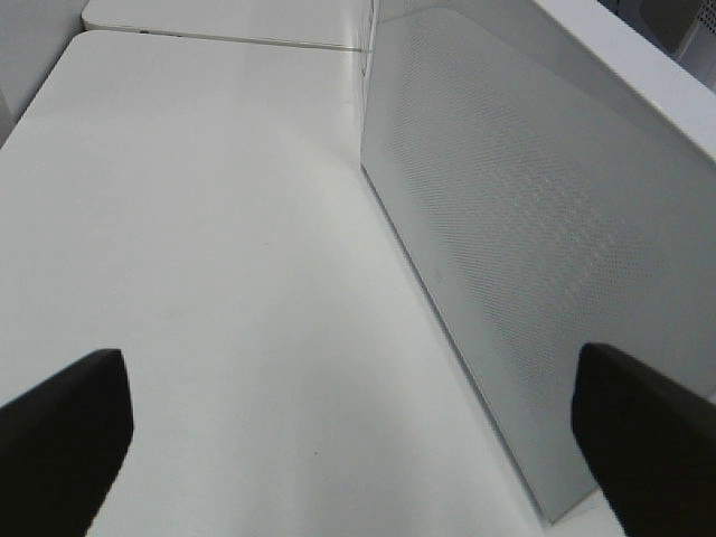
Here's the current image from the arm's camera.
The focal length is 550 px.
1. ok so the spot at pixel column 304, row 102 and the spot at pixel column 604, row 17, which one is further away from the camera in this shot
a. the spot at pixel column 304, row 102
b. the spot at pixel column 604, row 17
a
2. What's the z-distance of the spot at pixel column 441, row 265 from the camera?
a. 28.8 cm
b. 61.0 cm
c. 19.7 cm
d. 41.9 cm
d
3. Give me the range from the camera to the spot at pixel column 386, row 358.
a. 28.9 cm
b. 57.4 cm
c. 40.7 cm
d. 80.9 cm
c
